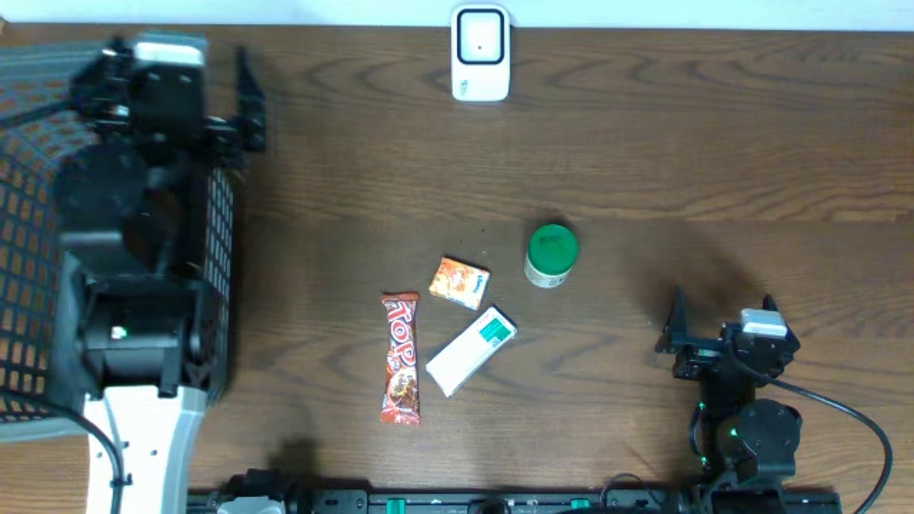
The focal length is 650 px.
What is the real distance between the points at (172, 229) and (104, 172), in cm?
5.7
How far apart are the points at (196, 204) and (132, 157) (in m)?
0.087
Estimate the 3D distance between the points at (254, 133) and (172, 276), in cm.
15.7
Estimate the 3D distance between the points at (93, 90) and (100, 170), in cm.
11.6
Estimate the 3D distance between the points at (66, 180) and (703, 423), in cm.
62.1
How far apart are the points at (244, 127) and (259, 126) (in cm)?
1.2
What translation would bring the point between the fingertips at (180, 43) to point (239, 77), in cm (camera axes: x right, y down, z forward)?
5.8, 3.6, -2.5
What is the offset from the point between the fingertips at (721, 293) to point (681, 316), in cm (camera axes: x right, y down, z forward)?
-6.1, 2.3, -4.0
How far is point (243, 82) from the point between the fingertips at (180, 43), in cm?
7.9
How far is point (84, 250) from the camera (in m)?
0.384
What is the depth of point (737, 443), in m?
0.603
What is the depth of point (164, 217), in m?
0.424
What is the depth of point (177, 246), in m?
0.463
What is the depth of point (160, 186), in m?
0.420
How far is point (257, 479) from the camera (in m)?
0.709
